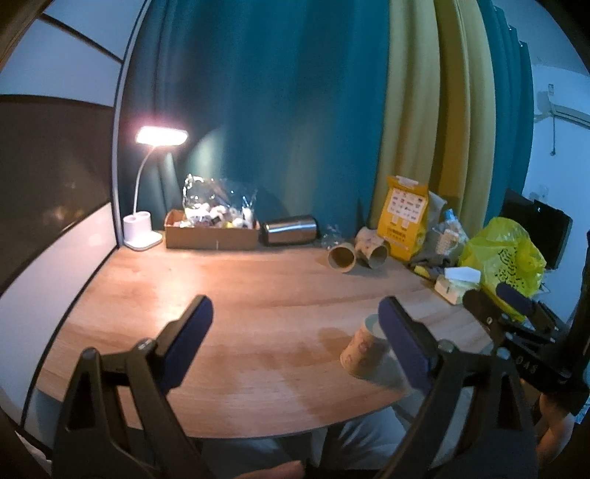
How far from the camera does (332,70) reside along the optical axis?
54.2 centimetres

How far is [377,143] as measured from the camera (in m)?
0.71

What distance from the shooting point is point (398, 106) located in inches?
25.49

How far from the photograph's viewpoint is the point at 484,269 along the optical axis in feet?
1.50

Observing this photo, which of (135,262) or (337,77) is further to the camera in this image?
(337,77)

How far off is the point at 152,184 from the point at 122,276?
278 mm

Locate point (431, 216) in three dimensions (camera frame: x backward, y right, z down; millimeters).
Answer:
(-663, 465, -82)

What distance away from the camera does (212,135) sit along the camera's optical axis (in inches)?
21.61

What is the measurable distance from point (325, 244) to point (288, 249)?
0.12 meters

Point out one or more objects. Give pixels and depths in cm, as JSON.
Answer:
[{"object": "cup", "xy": [363, 350], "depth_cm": 27.5}]

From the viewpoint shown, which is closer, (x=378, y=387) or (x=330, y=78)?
(x=378, y=387)

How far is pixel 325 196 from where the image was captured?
73.7cm

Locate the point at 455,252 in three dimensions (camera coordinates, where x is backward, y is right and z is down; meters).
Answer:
(-0.586, 0.514, 0.037)

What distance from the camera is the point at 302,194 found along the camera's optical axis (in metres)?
0.72

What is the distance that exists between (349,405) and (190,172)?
2.125ft

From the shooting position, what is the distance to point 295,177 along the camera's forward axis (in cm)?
69.4

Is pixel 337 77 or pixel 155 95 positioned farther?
pixel 337 77

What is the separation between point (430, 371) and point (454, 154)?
3.065 feet
